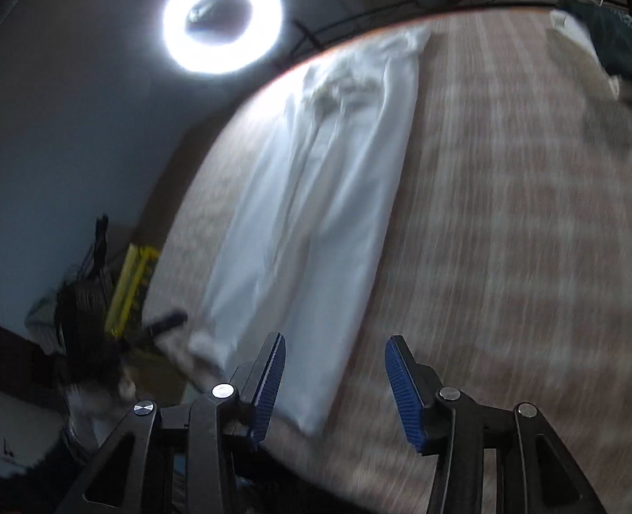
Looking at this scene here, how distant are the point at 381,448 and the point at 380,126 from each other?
0.858 feet

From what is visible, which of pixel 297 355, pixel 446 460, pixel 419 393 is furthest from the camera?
pixel 297 355

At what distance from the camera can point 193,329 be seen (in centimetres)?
31.8

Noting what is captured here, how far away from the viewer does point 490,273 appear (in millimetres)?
142

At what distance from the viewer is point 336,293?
0.20 metres

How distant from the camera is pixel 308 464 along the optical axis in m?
0.16

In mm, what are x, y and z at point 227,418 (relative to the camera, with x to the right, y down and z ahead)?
(-27, 48, 68)

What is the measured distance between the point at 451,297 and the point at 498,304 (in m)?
0.03

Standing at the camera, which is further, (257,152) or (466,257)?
(257,152)

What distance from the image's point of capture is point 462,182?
0.18 m

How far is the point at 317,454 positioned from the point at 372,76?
394mm

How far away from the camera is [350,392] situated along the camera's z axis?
0.551 ft

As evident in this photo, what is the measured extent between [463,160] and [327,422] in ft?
0.73

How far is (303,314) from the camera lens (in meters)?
0.22

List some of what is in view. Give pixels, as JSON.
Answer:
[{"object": "dim wall", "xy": [60, 136]}, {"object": "ring light", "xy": [223, 22]}]

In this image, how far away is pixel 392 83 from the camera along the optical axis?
0.25m

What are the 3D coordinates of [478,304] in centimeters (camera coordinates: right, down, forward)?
(9.7, 2.8, 14.1)

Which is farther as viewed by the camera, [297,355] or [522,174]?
[297,355]
